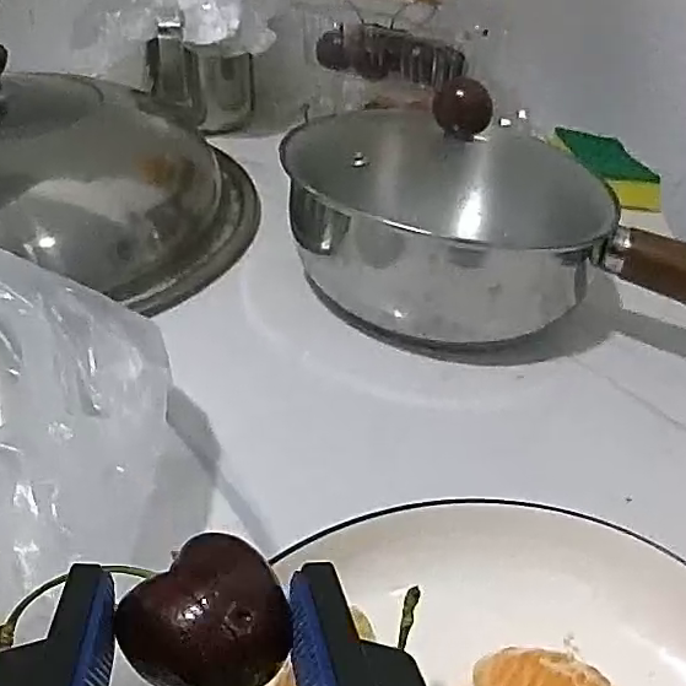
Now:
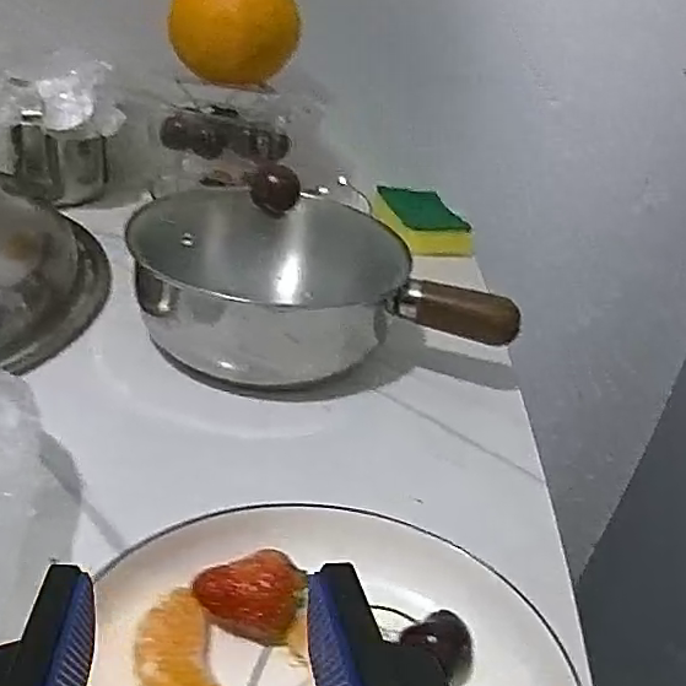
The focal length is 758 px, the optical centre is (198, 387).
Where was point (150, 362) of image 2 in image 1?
[309, 309]
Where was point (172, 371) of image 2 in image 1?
[335, 321]
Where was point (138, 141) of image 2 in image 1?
[290, 61]
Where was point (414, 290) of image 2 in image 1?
[622, 238]
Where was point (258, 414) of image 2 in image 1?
[437, 379]
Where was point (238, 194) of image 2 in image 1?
[413, 116]
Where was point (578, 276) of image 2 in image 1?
out of view
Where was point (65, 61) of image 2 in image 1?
out of view
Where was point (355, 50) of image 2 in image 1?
out of view
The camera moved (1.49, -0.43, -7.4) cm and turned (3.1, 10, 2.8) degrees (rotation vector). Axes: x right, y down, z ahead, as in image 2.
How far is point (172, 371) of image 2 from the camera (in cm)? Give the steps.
Same point in image 1: (335, 321)
Lens distortion: small
With the camera's turn undone = (335, 321) rotated by (-3.1, -10, -2.8) degrees = (199, 360)
Shift in x = 199 - 172 = 27 px
Pixels from centre = 199 - 198 = 1 px
Depth = (focal length * move right - pixels from centre * move ahead) / shift = (758 * 1.49 - 1 * (-7.4)) / 27 = (1129.42 - (-7.4)) / 27 = 1136.82 / 27 = 42.1 cm
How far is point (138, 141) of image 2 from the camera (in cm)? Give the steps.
Same point in image 1: (290, 61)
Lens distortion: too large to triangulate
Depth by eye ~ 63.6 cm
